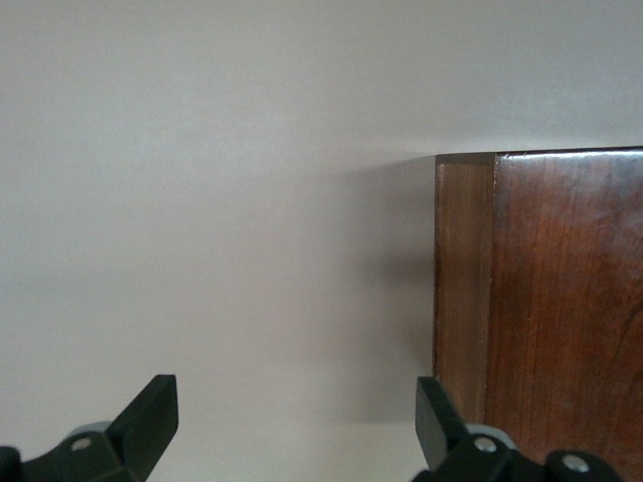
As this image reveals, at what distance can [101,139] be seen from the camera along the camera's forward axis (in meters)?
0.565

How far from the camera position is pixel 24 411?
2.134ft

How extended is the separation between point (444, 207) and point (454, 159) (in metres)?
0.070

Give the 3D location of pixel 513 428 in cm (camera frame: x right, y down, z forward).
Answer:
(18.8, 18.4, 39.4)

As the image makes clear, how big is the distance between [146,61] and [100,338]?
0.415m

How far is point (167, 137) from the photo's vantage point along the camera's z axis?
1.844 feet

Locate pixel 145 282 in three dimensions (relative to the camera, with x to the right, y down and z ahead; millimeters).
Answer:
(-262, 62, 603)

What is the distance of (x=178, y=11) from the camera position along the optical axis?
0.530 meters

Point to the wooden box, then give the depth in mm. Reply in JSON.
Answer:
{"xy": [570, 303], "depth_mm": 367}

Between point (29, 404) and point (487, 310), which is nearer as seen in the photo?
point (487, 310)

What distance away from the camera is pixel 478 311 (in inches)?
15.74

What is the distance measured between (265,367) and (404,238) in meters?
0.287

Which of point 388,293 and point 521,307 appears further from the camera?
point 388,293

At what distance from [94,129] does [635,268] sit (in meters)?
0.654

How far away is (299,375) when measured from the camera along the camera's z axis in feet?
2.043

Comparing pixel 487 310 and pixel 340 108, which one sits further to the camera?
pixel 340 108

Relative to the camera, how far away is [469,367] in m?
0.431

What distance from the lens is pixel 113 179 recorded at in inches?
22.66
